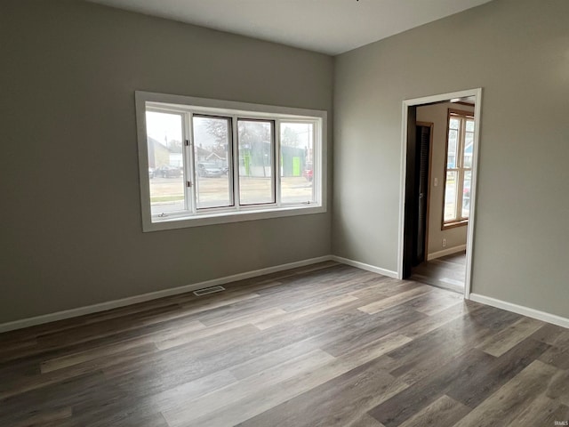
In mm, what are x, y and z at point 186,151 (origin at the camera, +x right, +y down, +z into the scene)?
(-1135, -714, 4082)

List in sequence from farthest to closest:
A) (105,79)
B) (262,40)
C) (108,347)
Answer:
(262,40) > (105,79) > (108,347)

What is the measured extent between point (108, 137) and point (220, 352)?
7.54ft

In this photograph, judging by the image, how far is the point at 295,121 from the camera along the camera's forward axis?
16.1 ft

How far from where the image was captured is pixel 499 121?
3.36m

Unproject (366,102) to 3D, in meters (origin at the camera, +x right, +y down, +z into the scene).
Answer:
(1.07, -1.45, 4.61)

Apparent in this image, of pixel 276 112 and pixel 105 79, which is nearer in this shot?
pixel 105 79

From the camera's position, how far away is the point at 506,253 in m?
3.41

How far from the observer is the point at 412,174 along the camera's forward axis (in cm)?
430

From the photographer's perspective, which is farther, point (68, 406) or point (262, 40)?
point (262, 40)

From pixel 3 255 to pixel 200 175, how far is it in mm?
2022

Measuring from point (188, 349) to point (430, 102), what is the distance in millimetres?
3523

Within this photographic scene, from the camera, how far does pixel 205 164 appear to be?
167 inches

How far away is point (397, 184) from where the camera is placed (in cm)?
434

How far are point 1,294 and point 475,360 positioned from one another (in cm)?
390

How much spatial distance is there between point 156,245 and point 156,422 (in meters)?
2.10

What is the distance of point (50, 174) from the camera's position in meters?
3.19

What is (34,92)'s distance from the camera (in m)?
3.07

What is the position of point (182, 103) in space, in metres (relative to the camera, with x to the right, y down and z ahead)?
(-1.10, -1.18, 3.80)

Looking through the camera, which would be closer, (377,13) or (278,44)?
(377,13)

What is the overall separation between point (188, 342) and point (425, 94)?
3533 mm

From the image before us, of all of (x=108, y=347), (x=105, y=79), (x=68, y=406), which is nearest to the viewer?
(x=68, y=406)

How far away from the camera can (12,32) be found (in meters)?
2.95
